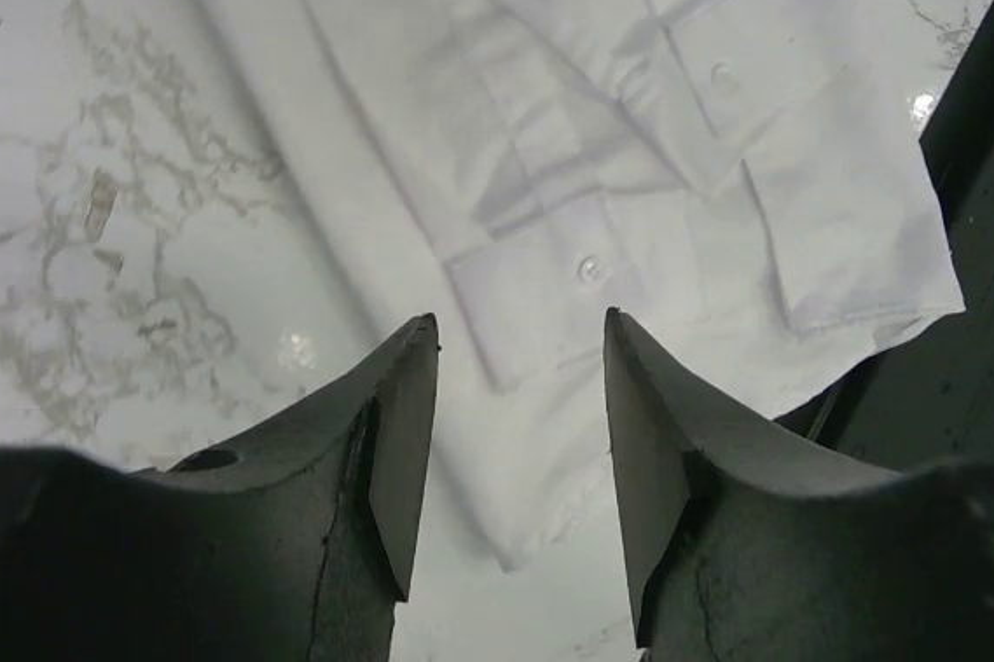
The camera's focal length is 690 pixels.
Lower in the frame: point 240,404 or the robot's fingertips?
point 240,404
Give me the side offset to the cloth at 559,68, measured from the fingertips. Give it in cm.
1.7 centimeters to the right
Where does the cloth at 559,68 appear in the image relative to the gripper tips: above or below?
above
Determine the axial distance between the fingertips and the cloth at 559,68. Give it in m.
about 0.161 meters
